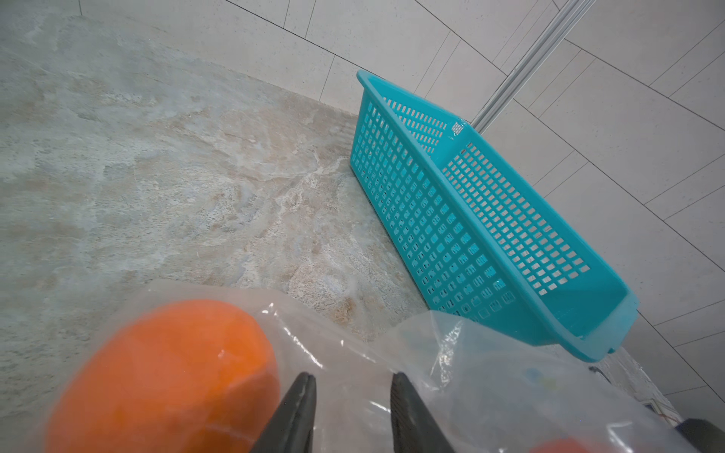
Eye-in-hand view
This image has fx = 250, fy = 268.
(1) The teal basket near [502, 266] right of the gripper?
Options: Yes | No
Solution: Yes
(2) Estimate how much forward motion is left before the fingertips draw even with the teal basket.
Options: 84mm | 46mm
Solution: 84mm
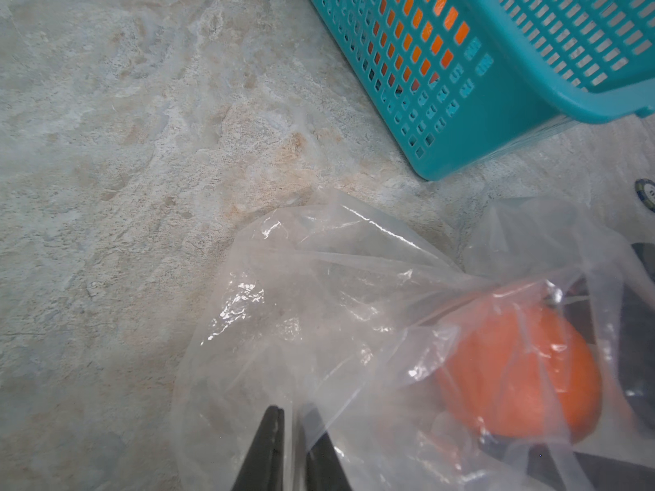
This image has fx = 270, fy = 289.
(3) The basket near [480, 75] right of the gripper?
Options: No | Yes
Solution: Yes
(4) Estimate how much forward motion is left before the fingertips draw even with the basket.
Options: 108mm | 229mm
Solution: 108mm
